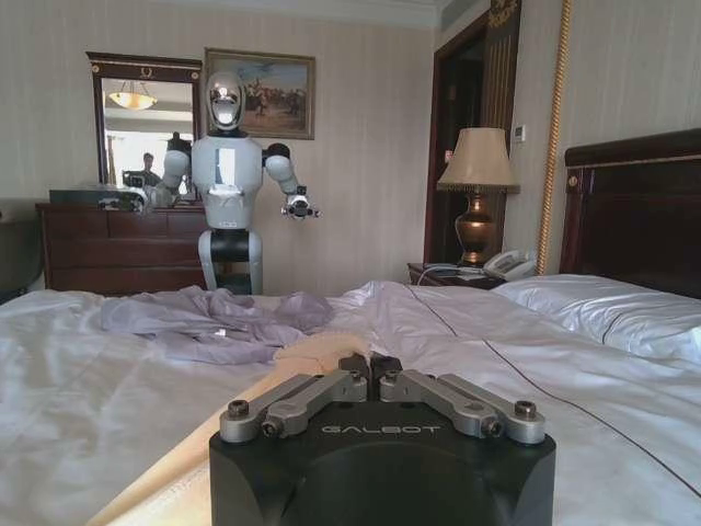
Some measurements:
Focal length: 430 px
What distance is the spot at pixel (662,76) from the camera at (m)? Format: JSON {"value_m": 1.48}
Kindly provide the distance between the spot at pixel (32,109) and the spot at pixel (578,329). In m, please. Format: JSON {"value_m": 3.57}
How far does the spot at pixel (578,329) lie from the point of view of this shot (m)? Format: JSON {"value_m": 1.27}
